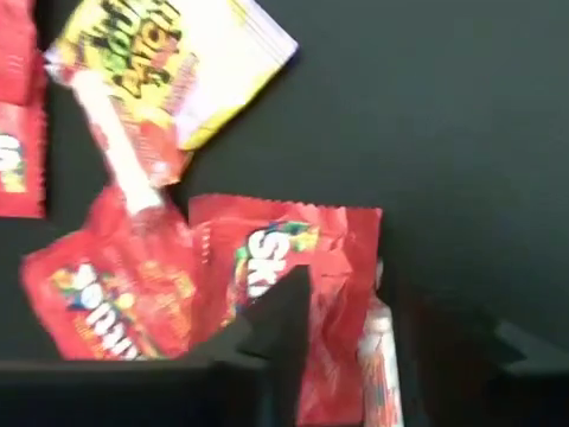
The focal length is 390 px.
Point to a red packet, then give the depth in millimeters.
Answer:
(334,275), 117 millimeters

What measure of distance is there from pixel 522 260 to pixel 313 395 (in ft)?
0.251

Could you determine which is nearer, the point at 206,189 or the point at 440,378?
the point at 440,378

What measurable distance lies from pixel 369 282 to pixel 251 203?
4.9 cm

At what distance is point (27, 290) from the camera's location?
17.3 centimetres

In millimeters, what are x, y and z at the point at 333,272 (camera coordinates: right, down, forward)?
(15, 18, 117)

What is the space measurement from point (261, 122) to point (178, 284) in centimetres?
6.7

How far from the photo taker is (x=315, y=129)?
133 millimetres

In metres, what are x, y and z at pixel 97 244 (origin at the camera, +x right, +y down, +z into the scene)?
(-0.073, 0.012, 0.160)

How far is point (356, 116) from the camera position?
128mm

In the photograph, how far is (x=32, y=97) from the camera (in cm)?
17.4

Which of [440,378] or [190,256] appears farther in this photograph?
[190,256]

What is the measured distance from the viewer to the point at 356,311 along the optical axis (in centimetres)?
11.4

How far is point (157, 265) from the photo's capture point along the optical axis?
0.150 meters

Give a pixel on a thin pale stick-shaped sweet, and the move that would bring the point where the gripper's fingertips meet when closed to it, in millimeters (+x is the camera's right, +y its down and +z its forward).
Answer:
(379, 355), offset (8, 26, 11)

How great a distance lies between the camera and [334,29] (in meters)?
0.130

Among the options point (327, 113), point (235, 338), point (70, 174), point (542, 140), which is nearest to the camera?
point (235, 338)

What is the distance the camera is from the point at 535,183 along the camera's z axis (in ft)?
0.358

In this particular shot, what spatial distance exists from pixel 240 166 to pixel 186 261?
0.040 meters
